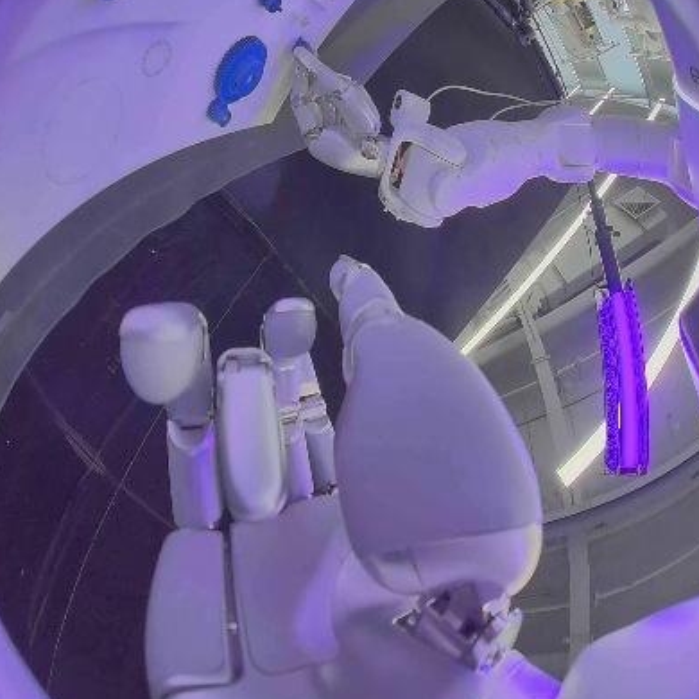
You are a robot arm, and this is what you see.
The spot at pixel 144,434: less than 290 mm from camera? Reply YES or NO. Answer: NO
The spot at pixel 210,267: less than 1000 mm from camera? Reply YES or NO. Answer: YES
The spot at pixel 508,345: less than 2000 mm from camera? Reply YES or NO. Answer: NO
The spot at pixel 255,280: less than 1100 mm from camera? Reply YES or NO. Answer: YES
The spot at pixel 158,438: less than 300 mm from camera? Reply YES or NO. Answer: NO
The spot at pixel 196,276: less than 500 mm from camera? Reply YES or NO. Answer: NO
